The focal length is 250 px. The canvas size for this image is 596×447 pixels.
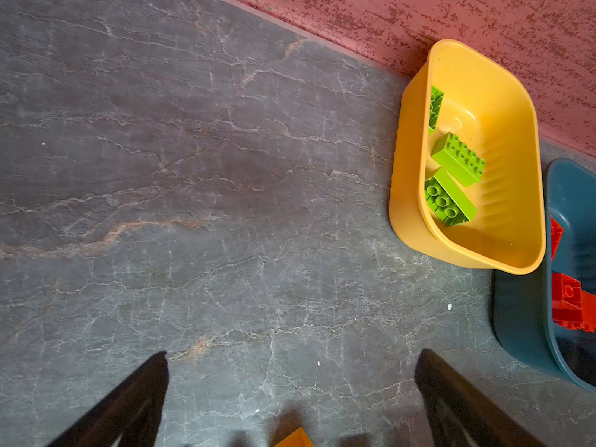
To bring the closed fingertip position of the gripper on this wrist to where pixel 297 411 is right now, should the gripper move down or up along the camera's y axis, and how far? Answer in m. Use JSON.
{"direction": "down", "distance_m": 0.103}

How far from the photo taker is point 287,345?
231mm

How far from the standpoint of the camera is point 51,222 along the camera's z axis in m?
0.195

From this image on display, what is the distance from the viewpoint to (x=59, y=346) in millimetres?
180

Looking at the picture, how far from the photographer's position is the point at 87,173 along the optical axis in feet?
0.689

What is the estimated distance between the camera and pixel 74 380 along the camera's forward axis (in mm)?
179

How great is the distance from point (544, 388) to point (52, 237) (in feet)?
1.762

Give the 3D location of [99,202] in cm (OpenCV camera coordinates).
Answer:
(-16.8, -1.7, 20.8)

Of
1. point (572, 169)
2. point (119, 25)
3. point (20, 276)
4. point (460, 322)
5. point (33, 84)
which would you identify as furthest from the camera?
point (572, 169)

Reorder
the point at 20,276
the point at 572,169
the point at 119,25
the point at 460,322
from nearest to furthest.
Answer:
the point at 20,276
the point at 119,25
the point at 460,322
the point at 572,169

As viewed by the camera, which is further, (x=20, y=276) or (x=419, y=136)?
(x=419, y=136)

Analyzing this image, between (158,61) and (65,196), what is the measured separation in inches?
5.92

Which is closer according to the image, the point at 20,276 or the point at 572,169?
the point at 20,276

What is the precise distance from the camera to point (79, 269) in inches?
7.64

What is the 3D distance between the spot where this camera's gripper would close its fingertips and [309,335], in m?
0.153

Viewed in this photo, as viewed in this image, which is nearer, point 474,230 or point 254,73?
point 254,73

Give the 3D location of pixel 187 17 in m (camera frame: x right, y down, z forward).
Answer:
(-0.123, -0.213, 0.274)

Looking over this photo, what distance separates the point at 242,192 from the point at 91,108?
0.493 feet

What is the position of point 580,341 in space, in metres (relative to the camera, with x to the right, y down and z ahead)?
(0.366, 0.143, 0.336)

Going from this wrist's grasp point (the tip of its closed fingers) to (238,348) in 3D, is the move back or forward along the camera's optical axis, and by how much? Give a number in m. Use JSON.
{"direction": "forward", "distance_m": 0.123}

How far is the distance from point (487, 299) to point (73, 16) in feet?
1.751

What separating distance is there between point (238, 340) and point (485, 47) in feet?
1.463

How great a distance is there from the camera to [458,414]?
7.4 centimetres

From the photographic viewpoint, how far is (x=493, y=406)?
0.068 meters

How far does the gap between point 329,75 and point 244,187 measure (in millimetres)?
182

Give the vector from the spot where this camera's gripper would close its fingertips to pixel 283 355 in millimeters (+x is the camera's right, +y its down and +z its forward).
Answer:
(-10, 61, 133)

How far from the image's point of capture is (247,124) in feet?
0.877
